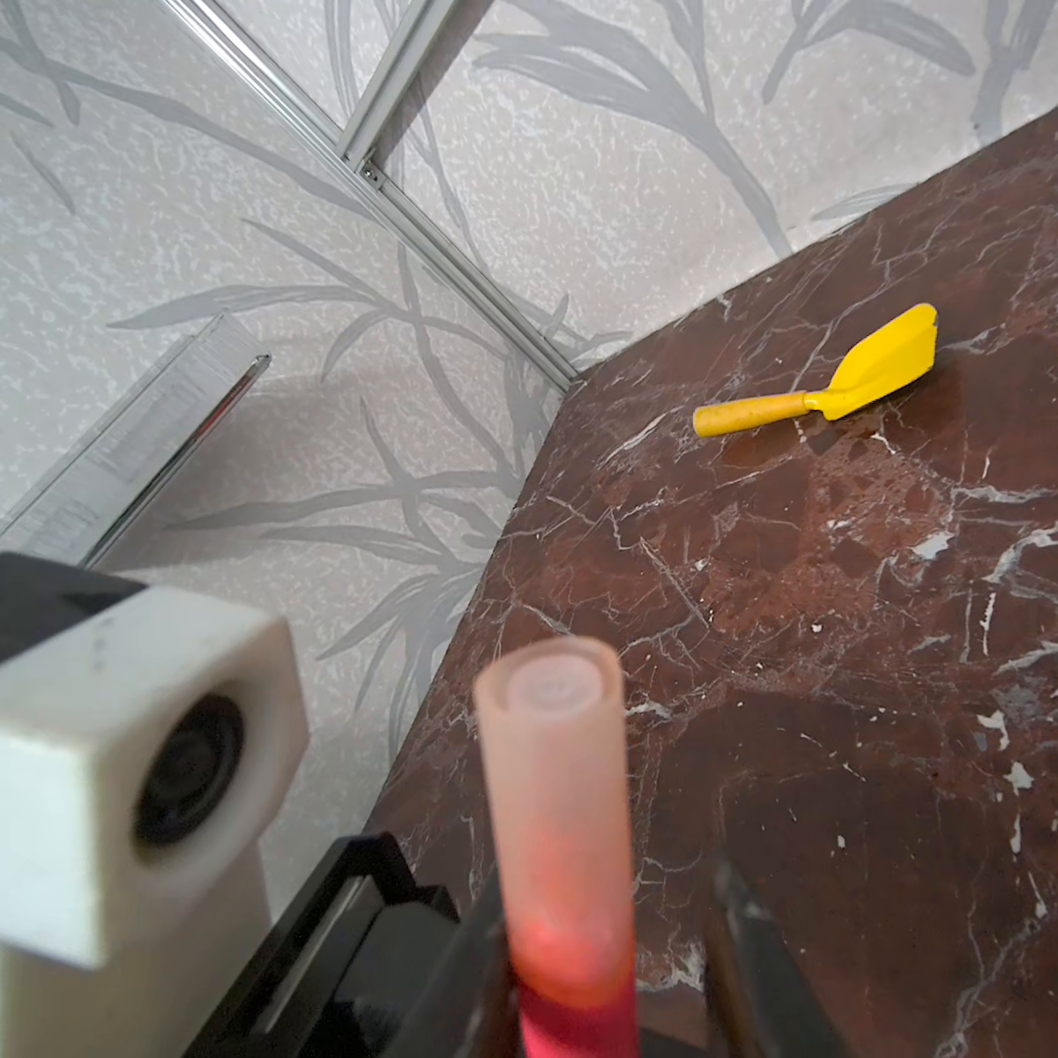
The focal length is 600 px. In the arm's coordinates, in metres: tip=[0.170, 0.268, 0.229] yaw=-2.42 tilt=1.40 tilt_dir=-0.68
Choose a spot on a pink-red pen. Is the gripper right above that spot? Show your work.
Pink-red pen: pixel (576, 1017)
Where the gripper would land: (601, 874)
Error right in the picture ≈ 0.008 m (measured parallel to the ground, though from here the point appears left of the landing spot)
Error up in the picture ≈ -0.021 m
Picture right, in the arm's axes = (cos(yaw), sin(yaw)) = (cos(-2.42), sin(-2.42)) = (-0.751, -0.661)
Picture up, in the arm's axes = (-sin(yaw), cos(yaw)) = (0.661, -0.751)
Move = error right · picture right + error up · picture up = 0.008 · (-0.751, -0.661) + (-0.021) · (0.661, -0.751) = (-0.020, 0.010) m
Target = tip + move = (0.170, 0.268) + (-0.020, 0.010) = (0.150, 0.278) m
Length of the move = √((-0.020)² + 0.010²) = 0.022 m
Lined up (within 0.02 m)? 0.022 ≥ 0.02, so no
